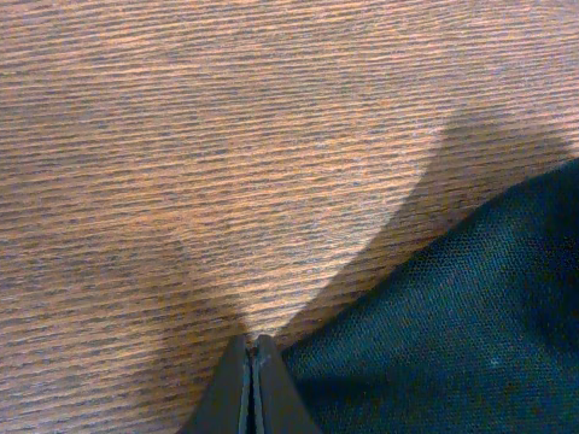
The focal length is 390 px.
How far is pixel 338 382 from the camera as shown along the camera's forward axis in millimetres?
101

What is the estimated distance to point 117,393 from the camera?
9.1 cm

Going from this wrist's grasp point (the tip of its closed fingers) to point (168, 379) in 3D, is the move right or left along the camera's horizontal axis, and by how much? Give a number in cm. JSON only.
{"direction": "left", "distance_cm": 2.0}

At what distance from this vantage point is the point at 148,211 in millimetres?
94

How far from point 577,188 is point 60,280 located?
0.447 feet

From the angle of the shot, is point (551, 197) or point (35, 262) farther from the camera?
point (551, 197)

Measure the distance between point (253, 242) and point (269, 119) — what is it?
0.032m

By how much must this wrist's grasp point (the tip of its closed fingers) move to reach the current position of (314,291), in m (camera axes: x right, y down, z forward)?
(0.016, -0.015, 0.008)

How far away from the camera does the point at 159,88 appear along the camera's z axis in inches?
3.79

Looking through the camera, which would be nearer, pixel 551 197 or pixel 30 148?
pixel 30 148

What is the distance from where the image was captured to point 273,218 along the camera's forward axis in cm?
10.1

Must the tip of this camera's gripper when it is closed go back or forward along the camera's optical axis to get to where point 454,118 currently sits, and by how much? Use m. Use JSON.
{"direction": "forward", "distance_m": 0.020}

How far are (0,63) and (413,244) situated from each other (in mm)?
114

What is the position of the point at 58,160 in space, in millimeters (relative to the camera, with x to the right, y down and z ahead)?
(-56, -14, 90)

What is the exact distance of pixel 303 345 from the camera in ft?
0.328

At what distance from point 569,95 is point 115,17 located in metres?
0.132

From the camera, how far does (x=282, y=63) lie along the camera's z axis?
104 millimetres

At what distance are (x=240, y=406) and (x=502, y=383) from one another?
81 mm

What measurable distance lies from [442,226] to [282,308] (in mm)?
50

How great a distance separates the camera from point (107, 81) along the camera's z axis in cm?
9.3

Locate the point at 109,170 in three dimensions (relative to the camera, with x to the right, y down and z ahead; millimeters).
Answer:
(-44, -11, 92)

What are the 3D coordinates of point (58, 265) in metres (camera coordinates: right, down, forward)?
(-0.055, 0.012, 0.089)

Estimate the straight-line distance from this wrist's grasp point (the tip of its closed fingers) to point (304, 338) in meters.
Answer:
0.015

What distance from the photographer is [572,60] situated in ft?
0.410
